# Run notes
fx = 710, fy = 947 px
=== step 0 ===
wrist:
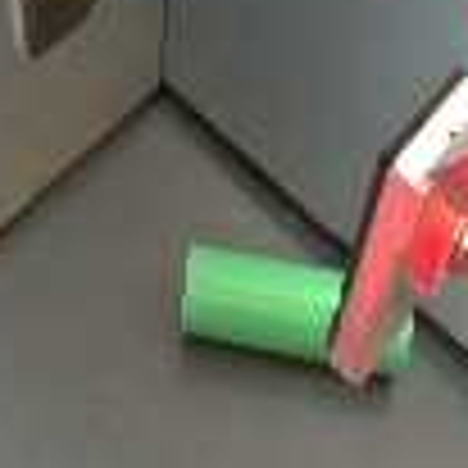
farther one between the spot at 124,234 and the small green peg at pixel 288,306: The spot at 124,234.
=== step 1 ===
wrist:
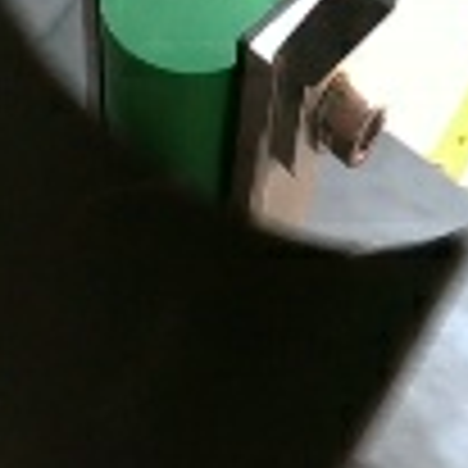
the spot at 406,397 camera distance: 35 cm.
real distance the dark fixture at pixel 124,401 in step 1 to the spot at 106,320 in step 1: 1 cm.
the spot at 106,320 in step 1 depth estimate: 11 cm.
